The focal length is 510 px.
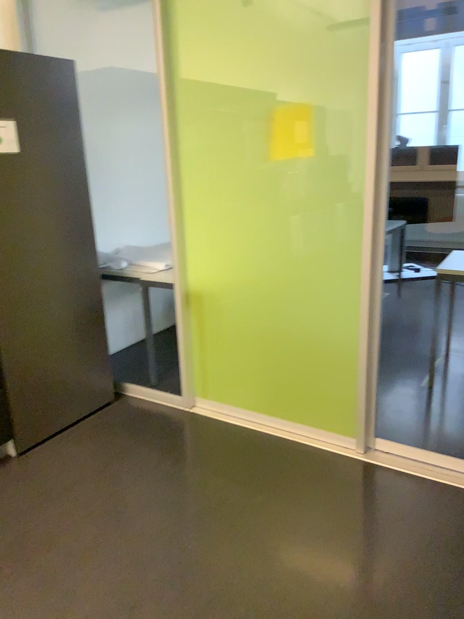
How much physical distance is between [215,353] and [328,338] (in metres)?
0.67

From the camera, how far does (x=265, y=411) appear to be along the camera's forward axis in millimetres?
2719

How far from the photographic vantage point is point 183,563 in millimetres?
1837

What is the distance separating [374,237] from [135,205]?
2182mm

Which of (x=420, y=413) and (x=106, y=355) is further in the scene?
(x=106, y=355)

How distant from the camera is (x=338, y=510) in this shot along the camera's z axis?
2078mm

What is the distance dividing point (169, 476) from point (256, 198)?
1.35m

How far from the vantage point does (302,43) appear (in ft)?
6.97

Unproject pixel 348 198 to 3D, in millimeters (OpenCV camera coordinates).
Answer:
(498, -445, 2193)

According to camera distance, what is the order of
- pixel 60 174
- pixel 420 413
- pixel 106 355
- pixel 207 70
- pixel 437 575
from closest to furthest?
pixel 437 575, pixel 207 70, pixel 60 174, pixel 420 413, pixel 106 355

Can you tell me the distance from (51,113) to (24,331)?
3.51 feet

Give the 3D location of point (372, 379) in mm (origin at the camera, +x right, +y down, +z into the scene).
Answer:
(642, 350, 2342)

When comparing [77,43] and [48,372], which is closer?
[48,372]

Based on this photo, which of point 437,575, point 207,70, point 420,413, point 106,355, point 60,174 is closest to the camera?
point 437,575

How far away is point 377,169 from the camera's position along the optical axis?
214cm

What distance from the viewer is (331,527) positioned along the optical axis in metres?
1.98

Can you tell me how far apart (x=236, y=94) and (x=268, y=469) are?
5.65 feet

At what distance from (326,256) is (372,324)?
36cm

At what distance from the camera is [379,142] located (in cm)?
211

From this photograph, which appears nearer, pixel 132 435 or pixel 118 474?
pixel 118 474

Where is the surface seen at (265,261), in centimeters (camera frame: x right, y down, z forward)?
(17, -20, 248)

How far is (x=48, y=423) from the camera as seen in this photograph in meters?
2.69

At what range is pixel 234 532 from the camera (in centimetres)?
198
